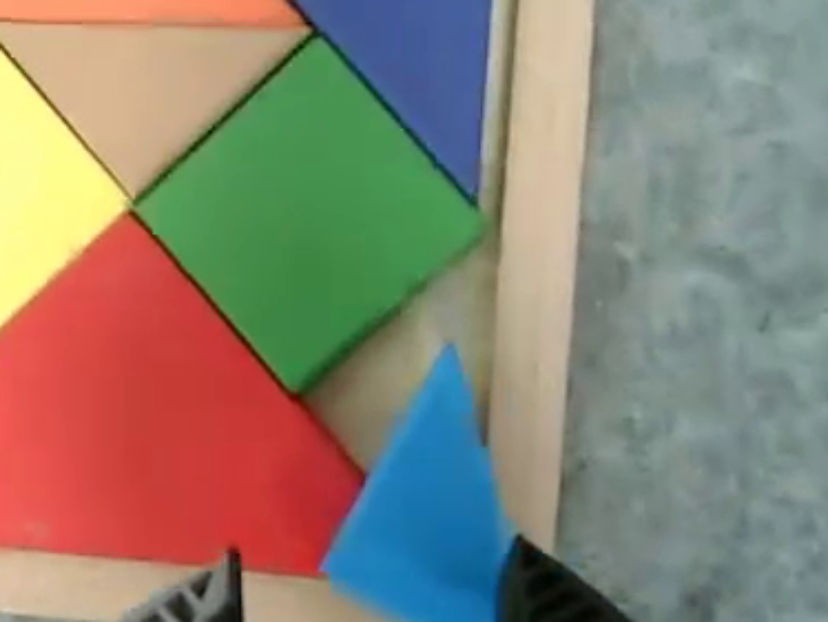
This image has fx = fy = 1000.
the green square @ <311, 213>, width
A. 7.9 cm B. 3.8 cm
B.

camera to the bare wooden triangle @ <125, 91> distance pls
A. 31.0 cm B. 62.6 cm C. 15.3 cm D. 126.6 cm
C.

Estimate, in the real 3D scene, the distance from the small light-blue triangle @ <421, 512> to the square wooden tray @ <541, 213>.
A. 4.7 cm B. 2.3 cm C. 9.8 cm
A.

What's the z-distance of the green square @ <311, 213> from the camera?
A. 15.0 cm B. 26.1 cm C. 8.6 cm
A.

